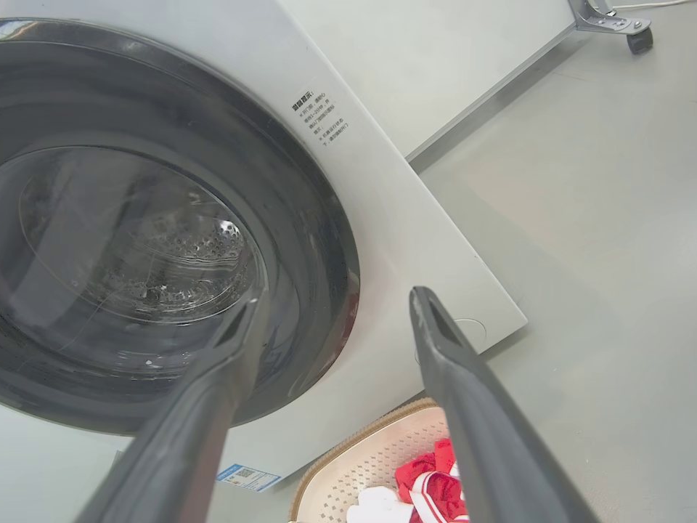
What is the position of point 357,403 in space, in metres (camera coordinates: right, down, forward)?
(0.014, 0.221, 0.542)

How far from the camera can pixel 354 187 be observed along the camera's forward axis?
0.374 meters

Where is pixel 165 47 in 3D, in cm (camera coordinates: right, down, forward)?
(-13.9, -16.2, 28.0)

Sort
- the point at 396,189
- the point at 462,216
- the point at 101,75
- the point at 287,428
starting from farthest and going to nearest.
the point at 462,216 → the point at 287,428 → the point at 396,189 → the point at 101,75

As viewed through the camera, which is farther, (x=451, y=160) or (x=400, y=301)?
(x=451, y=160)

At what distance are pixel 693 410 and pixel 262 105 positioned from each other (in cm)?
54.2

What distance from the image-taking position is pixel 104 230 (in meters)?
0.390

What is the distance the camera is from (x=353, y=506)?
46.3 centimetres

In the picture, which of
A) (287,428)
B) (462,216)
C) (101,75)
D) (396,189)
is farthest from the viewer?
(462,216)

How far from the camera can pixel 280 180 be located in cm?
33.8

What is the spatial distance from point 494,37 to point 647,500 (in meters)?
0.965

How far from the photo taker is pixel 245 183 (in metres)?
0.342

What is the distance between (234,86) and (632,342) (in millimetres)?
545

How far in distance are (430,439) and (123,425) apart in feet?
1.349

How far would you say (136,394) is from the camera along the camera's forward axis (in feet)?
1.515

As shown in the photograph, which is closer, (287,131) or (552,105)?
(287,131)

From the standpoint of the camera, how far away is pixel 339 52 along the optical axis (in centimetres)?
87.6

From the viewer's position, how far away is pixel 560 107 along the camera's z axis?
871 millimetres

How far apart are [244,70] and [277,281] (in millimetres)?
206

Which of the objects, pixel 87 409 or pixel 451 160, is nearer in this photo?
pixel 87 409

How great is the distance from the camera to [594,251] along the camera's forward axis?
571mm

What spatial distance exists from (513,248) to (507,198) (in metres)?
0.158

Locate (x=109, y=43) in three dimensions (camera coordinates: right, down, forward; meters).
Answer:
(-0.173, -0.158, 0.265)
